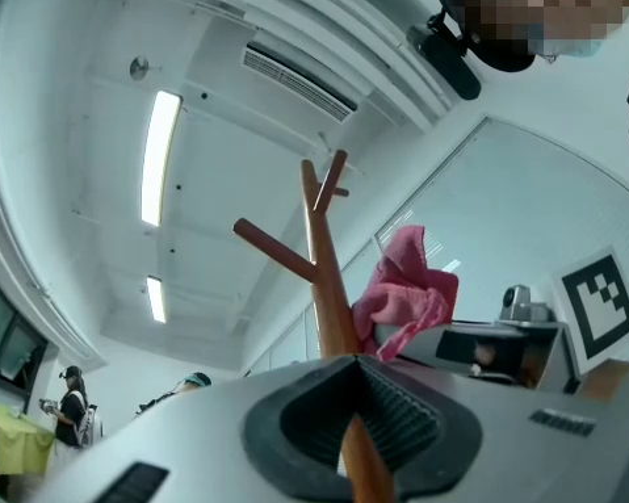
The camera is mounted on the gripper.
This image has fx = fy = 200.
The range from the camera to pixel (192,371) is 11ft.
Depth-wise, of the pole at (325,298) and pixel (276,407), the nearer is pixel (276,407).
Pixel (382,122) and the pole at (325,298) are 7ft apart.
Of pixel (293,322) and pixel (382,122), the one in front from the camera's view is pixel (382,122).
